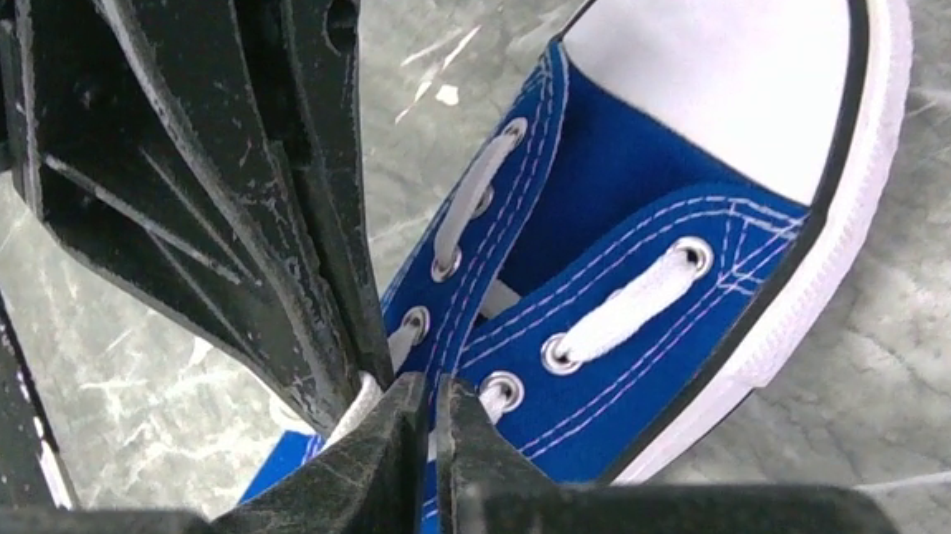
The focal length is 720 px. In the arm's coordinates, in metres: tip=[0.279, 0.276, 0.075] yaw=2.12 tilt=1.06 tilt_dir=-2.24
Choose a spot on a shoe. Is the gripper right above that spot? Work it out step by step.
Shoe: at (624, 271)
Spot straight below the gripper: (561, 384)
Offset right in the picture: about 0.035 m
Offset up in the picture: about 0.024 m
Picture right, in the arm's axes = (cos(yaw), sin(yaw)) = (cos(2.12), sin(2.12)) = (-0.522, 0.853)
Picture up, in the arm's axes = (-sin(yaw), cos(yaw)) = (-0.853, -0.522)
Move = offset right * picture right + offset up * picture up = 0.035 * (-0.522, 0.853) + 0.024 * (-0.853, -0.522) = (-0.039, 0.017) m
New position = tip + move = (0.279, 0.276) + (-0.039, 0.017) = (0.240, 0.293) m
Distance to move = sqrt((-0.039)^2 + 0.017^2) = 0.043 m
Lined up (within 0.02 m)? 0.043 >= 0.02, so no
